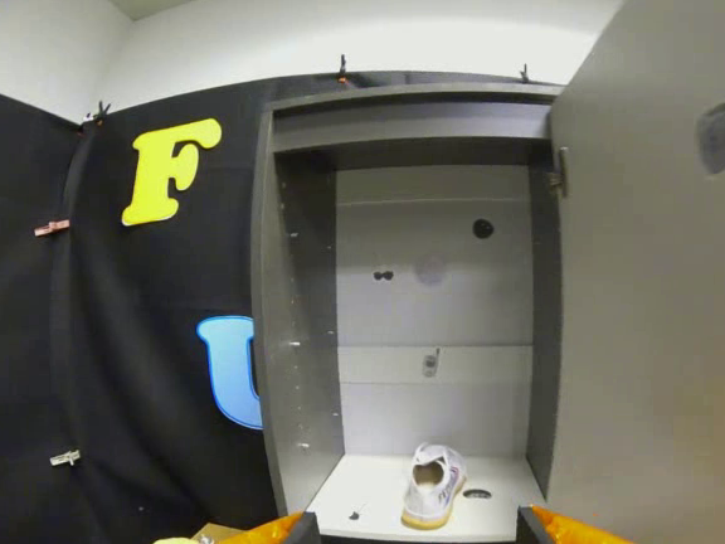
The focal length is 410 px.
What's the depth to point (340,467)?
~625mm
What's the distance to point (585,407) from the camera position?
~334mm
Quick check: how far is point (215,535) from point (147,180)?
~1029mm
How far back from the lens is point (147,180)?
~939mm
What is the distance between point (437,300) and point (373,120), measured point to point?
~384mm
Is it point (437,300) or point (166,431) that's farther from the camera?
Point (166,431)
